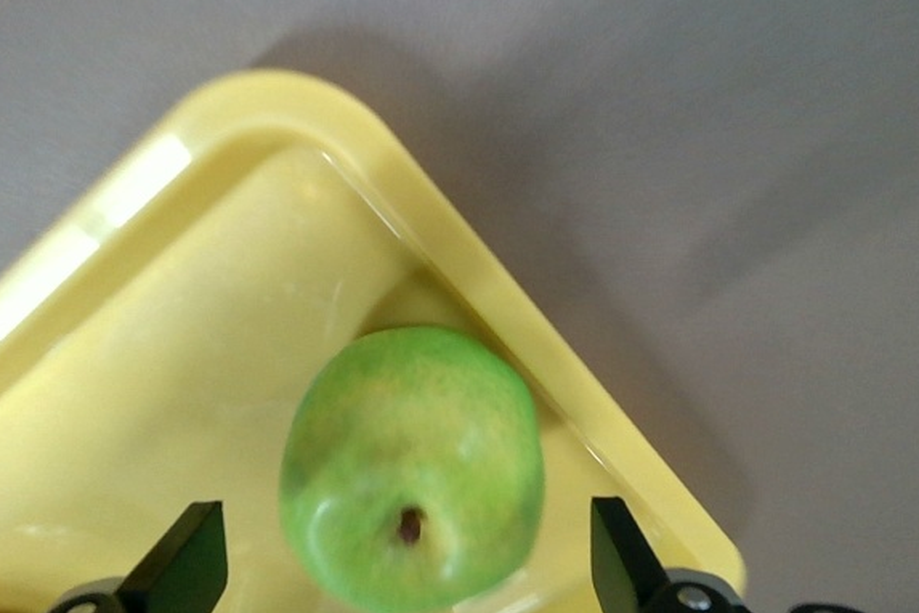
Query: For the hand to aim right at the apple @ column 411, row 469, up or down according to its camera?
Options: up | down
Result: up
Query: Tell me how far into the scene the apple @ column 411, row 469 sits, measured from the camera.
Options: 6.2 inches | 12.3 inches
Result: 6.2 inches
